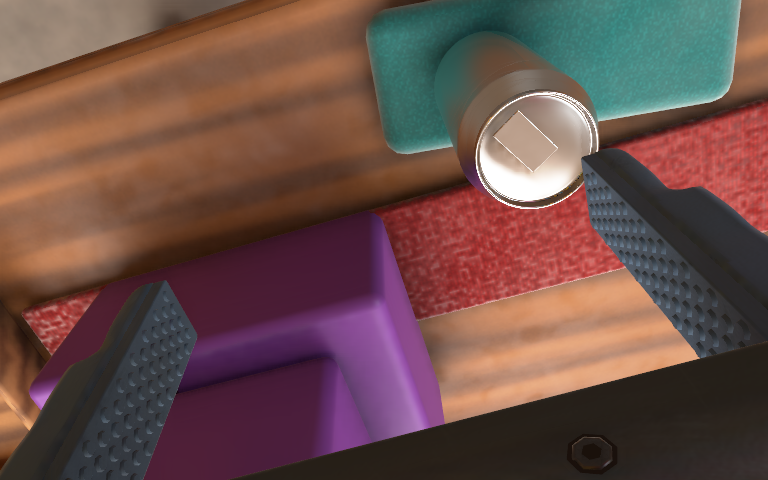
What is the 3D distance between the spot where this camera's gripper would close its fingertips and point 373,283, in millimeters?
172

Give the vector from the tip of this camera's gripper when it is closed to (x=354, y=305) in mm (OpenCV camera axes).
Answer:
(-14, 32, 160)

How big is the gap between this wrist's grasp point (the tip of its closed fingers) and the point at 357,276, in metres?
0.182

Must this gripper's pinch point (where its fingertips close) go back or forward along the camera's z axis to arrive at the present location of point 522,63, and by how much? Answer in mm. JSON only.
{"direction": "forward", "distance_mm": 89}

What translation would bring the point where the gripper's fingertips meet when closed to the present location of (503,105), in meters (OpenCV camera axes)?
(0.048, -0.055, 0.070)

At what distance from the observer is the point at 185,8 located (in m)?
1.074

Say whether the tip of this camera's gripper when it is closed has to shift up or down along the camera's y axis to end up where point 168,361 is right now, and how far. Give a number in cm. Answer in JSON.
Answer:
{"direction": "down", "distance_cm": 2.7}

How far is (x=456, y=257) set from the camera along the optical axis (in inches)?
16.53

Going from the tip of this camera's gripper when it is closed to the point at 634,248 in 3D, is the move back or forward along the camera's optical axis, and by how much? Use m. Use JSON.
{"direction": "back", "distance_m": 0.033}

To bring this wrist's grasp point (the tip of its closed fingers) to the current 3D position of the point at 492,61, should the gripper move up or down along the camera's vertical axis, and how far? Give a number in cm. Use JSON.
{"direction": "up", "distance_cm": 8.2}

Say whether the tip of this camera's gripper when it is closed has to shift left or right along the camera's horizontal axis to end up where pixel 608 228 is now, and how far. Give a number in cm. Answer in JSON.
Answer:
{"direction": "right", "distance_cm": 5.5}

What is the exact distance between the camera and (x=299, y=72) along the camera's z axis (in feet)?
1.212

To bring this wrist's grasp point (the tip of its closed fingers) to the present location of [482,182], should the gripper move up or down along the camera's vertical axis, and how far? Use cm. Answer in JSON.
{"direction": "up", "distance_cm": 2.7}

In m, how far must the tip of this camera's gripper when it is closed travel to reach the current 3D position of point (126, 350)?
0.064

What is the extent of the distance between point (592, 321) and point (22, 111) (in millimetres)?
440

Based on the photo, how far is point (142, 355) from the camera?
0.431ft

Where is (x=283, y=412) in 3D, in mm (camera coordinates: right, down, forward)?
(-50, 86, 289)

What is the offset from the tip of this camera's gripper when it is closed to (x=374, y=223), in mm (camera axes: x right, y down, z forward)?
(-5, -14, 237)

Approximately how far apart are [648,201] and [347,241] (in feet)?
0.889

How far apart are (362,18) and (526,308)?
0.824ft
